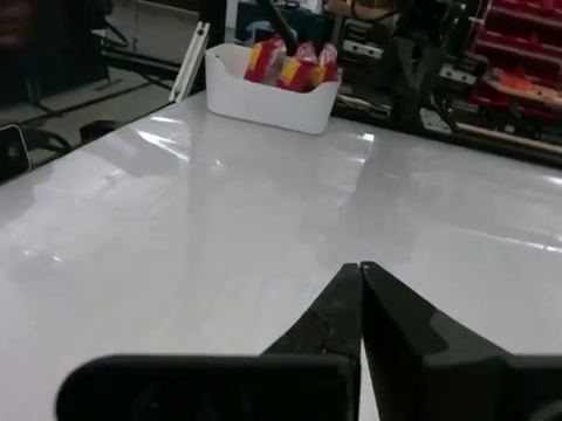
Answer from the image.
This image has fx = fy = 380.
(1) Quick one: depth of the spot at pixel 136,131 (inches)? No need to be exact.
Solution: 18 in
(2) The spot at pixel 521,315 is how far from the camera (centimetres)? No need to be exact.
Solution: 28 cm
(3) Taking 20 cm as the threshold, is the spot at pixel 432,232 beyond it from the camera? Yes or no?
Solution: Yes
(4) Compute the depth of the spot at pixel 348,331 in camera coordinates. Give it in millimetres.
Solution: 65 mm
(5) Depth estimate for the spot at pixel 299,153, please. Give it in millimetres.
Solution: 488 mm
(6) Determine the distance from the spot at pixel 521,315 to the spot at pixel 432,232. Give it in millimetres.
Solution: 115 mm
